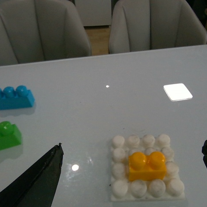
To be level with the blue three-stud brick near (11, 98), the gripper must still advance thirty-two centimetres.
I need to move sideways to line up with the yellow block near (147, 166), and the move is five centimetres to the right.
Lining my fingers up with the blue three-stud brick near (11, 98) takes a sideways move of twenty-seven centimetres to the left.
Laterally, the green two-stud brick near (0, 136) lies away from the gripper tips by twenty-four centimetres to the left.
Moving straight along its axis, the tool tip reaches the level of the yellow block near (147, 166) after twelve centimetres.
